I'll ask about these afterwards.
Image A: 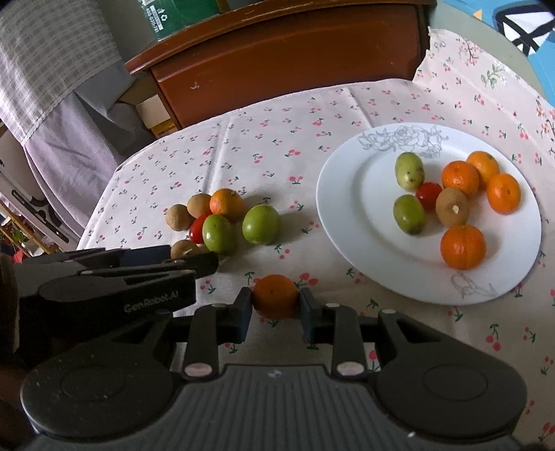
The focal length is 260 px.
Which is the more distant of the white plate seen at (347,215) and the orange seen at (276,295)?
the white plate
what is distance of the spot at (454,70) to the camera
roughly 23.2 cm
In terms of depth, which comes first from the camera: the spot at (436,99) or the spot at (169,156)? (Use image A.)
the spot at (436,99)
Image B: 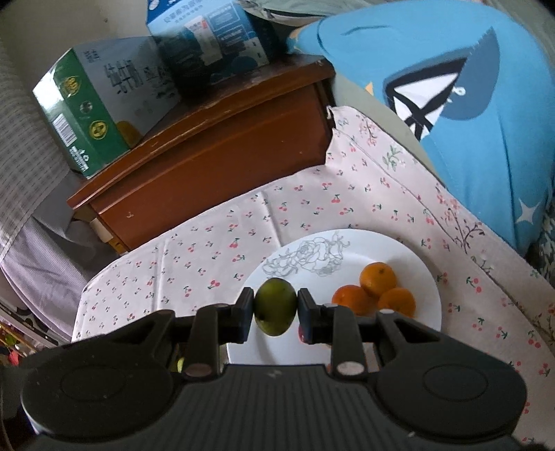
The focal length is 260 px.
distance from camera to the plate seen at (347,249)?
roughly 27.7 cm
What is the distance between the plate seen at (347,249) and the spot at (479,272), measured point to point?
roughly 14.6 cm
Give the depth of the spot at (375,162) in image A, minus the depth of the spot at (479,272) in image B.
6.8 cm
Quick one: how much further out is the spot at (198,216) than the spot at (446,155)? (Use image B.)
roughly 28.6 cm
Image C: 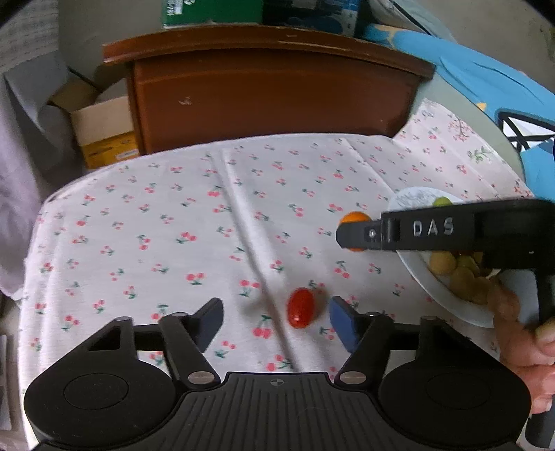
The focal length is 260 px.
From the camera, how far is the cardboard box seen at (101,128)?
roughly 35.6 cm
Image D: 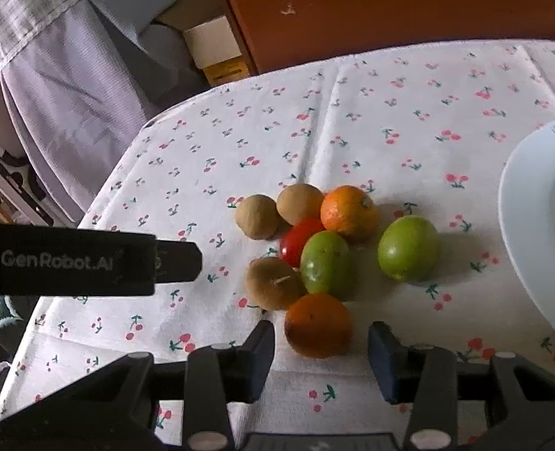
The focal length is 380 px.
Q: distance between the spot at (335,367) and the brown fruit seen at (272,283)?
roughly 5.1 cm
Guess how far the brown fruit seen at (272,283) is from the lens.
roughly 18.6 cm
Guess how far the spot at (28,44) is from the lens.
roughly 46.9 cm
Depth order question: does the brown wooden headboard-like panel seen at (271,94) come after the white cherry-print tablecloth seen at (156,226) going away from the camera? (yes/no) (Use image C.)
yes
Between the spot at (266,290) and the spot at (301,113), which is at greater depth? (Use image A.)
the spot at (301,113)
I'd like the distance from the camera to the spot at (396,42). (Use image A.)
roughly 28.5 cm
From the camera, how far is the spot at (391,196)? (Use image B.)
roughly 28.1 cm
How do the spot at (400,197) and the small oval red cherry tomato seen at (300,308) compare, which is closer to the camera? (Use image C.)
the small oval red cherry tomato seen at (300,308)
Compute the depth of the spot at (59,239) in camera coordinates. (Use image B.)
roughly 49.4 cm
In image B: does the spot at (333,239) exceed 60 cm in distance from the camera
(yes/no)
no
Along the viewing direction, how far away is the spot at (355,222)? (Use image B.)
roughly 31.2 cm
